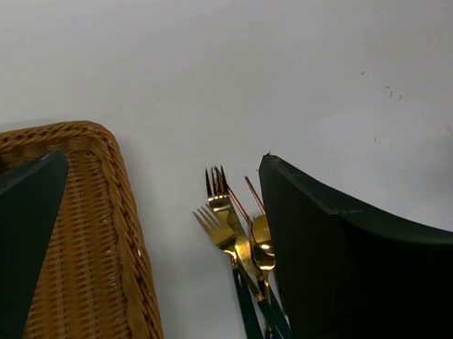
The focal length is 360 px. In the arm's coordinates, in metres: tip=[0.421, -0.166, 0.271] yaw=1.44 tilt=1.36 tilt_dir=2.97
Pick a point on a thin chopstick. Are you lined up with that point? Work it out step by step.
Thin chopstick: at (253, 193)
Going straight down, the gripper lands at: (132, 239)
Gap right in the image ≈ 0.138 m
Gap up in the image ≈ 0.064 m
Image right, in the arm's axes = (cos(yaw), sin(yaw)) = (cos(1.44), sin(1.44)) = (0.130, 0.991)
Image up, in the arm's axes = (-sin(yaw), cos(yaw)) = (-0.991, 0.130)
Move = gap right × image right + gap up × image up = 0.138 × (0.130, 0.991) + 0.064 × (-0.991, 0.130) = (-0.045, 0.145) m
Goal = tip + move = (0.421, -0.166) + (-0.045, 0.145) = (0.376, -0.021) m
Distance to move = √((-0.045)² + 0.145²) = 0.152 m
Lined up (within 0.02 m)? 0.152 ≥ 0.02, so no
